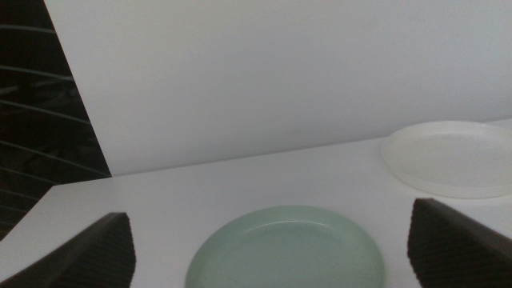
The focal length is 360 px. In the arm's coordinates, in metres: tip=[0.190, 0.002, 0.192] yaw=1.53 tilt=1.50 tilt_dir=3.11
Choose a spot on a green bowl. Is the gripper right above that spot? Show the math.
Green bowl: at (287, 247)
Going straight down, the gripper lands: below the picture
Offset right in the picture ~ 0.005 m
Offset up in the picture ~ 0.211 m
Picture right, in the arm's axes = (cos(yaw), sin(yaw)) = (cos(1.53), sin(1.53)) = (0.041, 0.999)
Picture up, in the arm's axes = (-sin(yaw), cos(yaw)) = (-0.999, 0.041)
Move = offset right * picture right + offset up * picture up = 0.005 * (0.041, 0.999) + 0.211 * (-0.999, 0.041) = (-0.211, 0.014) m
New position = tip + move = (0.190, 0.002) + (-0.211, 0.014) = (-0.021, 0.016) m
Length of the move = sqrt((-0.211)**2 + 0.014**2) = 0.211 m
Lined up (within 0.02 m)? 0.211 >= 0.02, so no
